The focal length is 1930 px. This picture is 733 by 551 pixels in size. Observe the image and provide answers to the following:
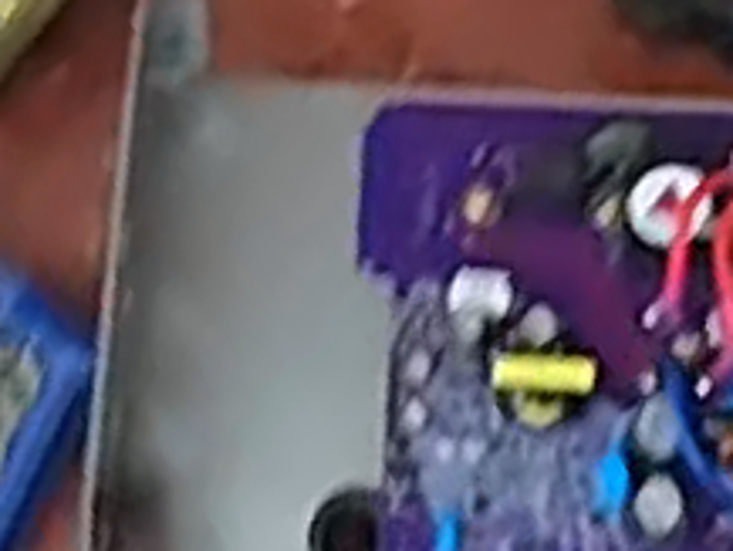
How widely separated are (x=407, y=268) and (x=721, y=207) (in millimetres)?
87

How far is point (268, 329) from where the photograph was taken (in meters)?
0.535

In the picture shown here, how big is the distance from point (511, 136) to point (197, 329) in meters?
0.102

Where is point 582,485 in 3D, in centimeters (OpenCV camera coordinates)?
(5.7, 5.5, 51.2)

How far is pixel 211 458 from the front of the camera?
1.732 ft

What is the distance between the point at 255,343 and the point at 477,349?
0.063 m

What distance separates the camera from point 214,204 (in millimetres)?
545

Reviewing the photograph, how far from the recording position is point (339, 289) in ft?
1.767

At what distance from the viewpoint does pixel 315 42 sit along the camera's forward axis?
70.0 centimetres

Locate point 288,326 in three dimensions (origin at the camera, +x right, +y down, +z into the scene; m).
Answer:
(-0.021, 0.014, 0.536)

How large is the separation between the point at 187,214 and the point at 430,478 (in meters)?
0.102

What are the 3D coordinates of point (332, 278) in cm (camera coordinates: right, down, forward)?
(-0.9, 0.1, 54.0)

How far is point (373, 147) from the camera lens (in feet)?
1.797

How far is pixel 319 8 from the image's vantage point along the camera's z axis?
2.306ft

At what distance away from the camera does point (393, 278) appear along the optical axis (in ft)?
1.746

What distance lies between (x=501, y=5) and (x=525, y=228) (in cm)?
18.9

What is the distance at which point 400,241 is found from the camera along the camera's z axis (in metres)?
0.536

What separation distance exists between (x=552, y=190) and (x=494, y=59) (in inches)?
6.81
